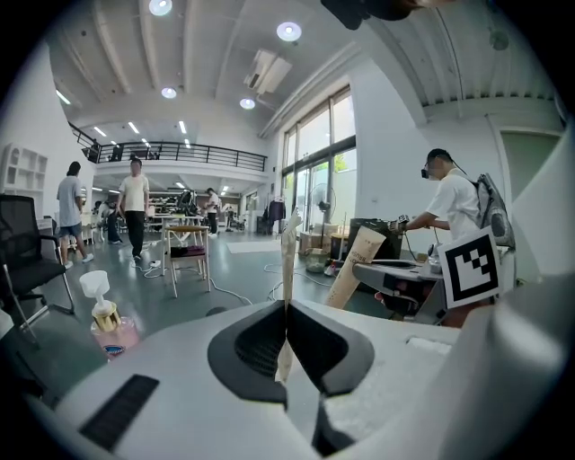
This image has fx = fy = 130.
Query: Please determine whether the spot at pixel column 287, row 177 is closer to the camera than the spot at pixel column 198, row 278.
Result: nope
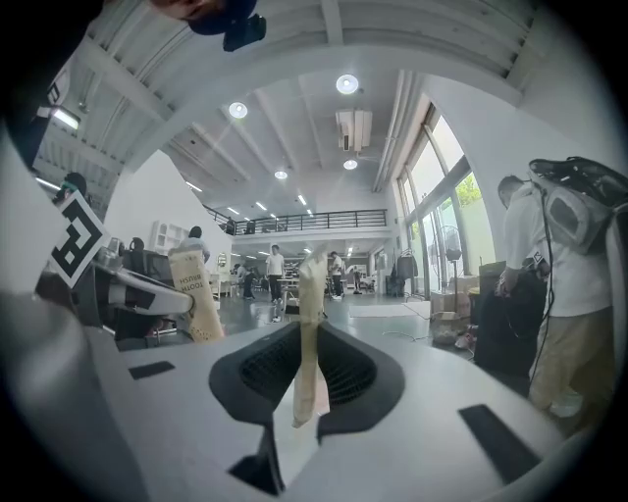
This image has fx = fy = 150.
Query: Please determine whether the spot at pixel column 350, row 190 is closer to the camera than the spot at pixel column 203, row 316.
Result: nope
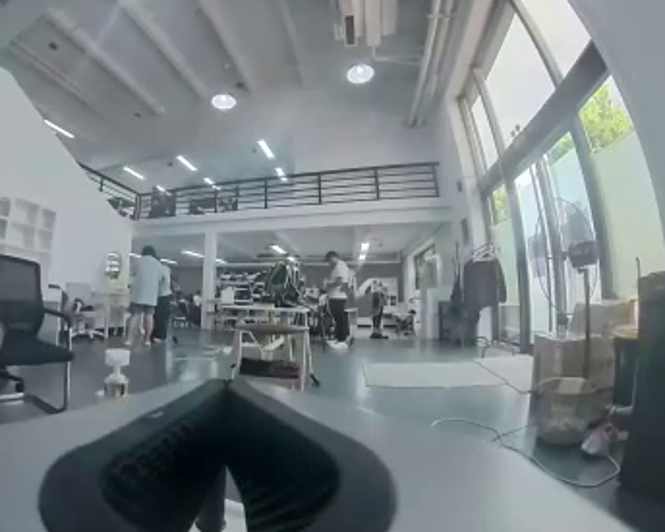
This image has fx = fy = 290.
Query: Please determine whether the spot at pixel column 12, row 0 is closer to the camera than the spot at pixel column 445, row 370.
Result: yep
